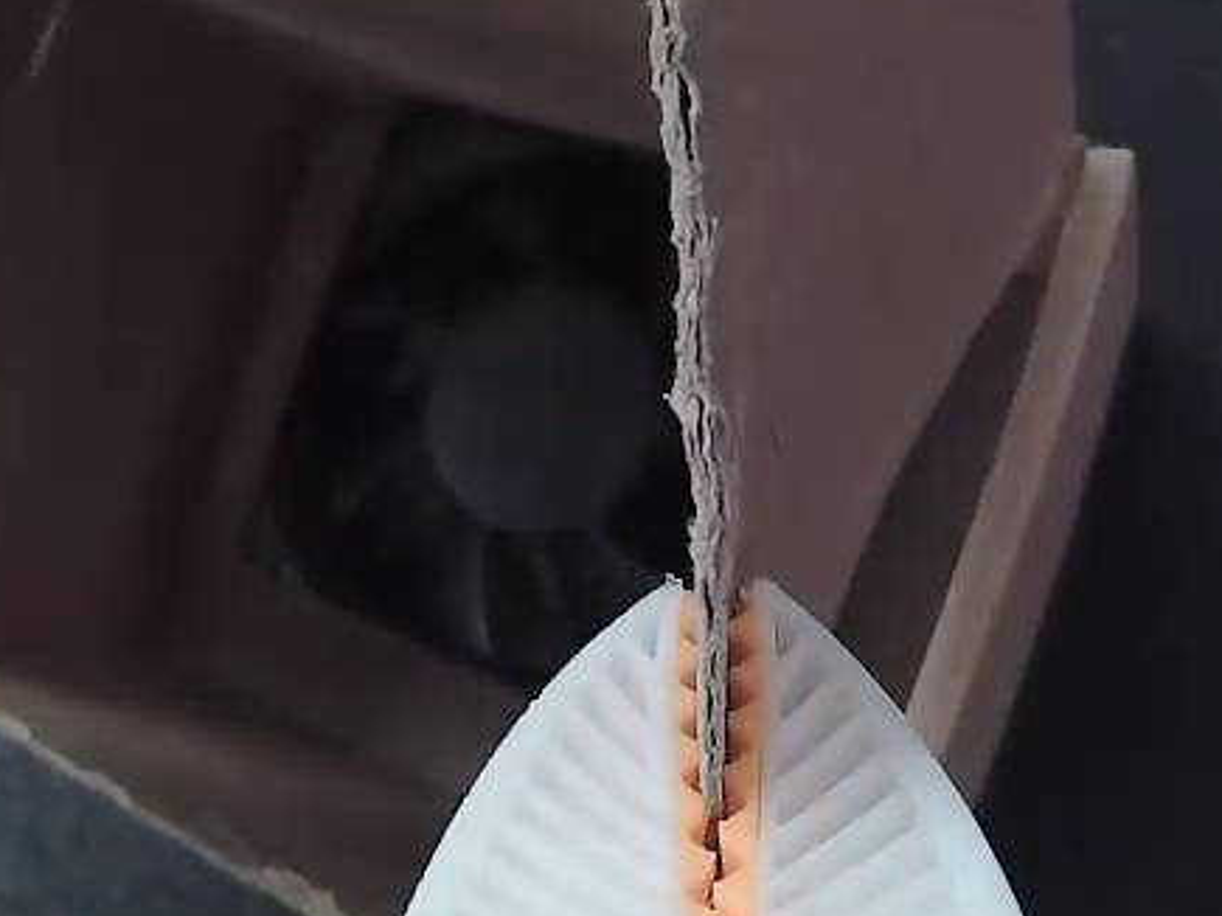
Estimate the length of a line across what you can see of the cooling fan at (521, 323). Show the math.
Actual size ≈ 9.1 cm
Endpoints: (446, 649), (564, 140)
Size in the image = sqrt((564 - 446)^2 + (649 - 140)^2) = 522 px
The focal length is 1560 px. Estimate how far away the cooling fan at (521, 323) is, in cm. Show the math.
Distance = focal length * actual size / size in the image = 1560 * 9.1 / 522 = 27.2 cm
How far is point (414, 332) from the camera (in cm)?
27.2
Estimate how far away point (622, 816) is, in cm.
11.9
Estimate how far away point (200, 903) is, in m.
0.288
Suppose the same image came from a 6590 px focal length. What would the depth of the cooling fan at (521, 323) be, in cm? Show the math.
Distance = focal length * actual size / size in the image = 6590 * 9.1 / 522 = 114.9 cm
